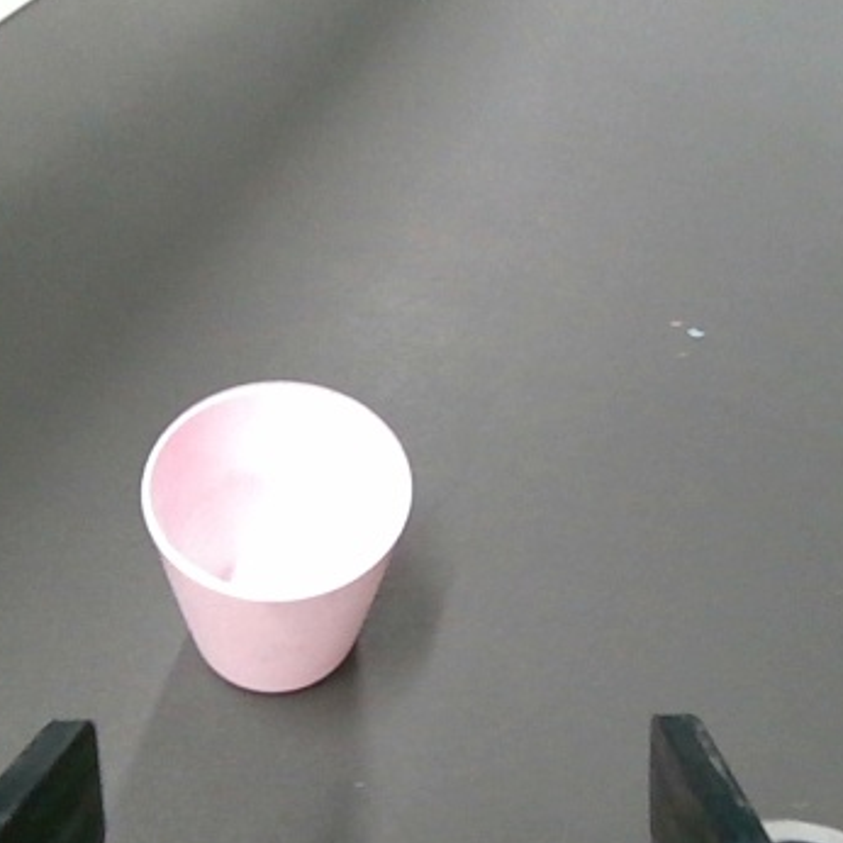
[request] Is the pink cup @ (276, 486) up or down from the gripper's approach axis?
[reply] up
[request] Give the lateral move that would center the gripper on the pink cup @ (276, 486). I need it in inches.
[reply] 1.7 in to the left
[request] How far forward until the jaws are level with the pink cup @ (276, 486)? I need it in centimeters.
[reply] roughly 15.2 cm
